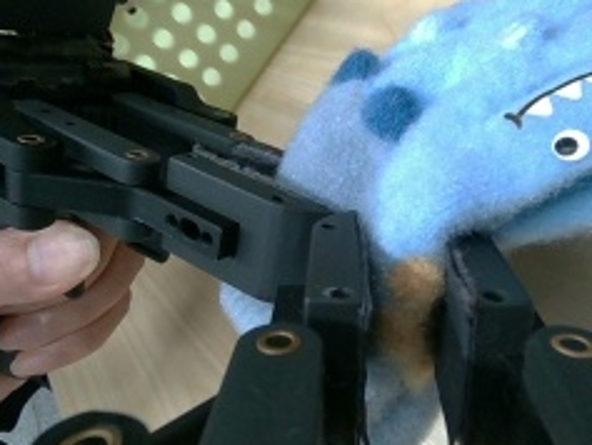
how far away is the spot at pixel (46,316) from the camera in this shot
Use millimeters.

185 millimeters

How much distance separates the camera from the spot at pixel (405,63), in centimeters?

11.3 centimeters

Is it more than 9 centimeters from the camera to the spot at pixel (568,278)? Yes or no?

yes

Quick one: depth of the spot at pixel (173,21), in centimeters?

25.7 centimeters

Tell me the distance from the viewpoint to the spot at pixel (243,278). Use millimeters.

123 millimeters

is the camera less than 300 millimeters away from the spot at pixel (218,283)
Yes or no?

yes

